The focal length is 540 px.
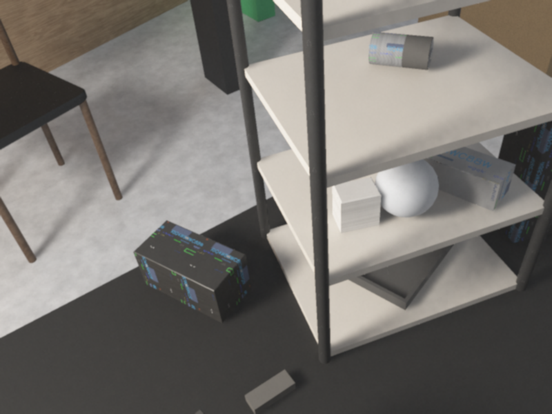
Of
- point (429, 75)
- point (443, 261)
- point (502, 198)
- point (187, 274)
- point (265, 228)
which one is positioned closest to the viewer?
point (429, 75)

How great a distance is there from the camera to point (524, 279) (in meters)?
0.660

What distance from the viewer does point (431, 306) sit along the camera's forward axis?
0.659 meters

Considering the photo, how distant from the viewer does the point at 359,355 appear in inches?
24.73

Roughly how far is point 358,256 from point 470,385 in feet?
0.648

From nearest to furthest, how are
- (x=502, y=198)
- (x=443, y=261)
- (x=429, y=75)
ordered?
(x=429, y=75) → (x=502, y=198) → (x=443, y=261)

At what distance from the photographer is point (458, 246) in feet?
2.377

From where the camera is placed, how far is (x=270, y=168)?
0.670 meters

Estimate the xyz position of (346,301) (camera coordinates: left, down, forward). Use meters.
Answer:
(-0.089, 0.118, 0.675)

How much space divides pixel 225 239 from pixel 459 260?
0.324 metres

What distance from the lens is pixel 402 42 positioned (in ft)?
1.780

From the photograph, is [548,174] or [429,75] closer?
[429,75]

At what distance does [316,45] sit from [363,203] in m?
0.236

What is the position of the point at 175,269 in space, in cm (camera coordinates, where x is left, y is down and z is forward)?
(12.4, 7.7, 66.1)

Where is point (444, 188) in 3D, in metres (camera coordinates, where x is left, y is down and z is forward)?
(-0.191, -0.021, 0.610)

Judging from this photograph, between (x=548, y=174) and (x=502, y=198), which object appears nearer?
(x=502, y=198)

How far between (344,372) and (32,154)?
2067mm

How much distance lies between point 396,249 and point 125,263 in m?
1.395

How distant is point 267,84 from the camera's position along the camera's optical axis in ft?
1.848

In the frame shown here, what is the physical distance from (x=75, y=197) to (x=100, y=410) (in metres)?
1.593

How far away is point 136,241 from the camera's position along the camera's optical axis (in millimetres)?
1867

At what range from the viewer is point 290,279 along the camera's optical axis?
707mm

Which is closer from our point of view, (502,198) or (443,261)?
(502,198)
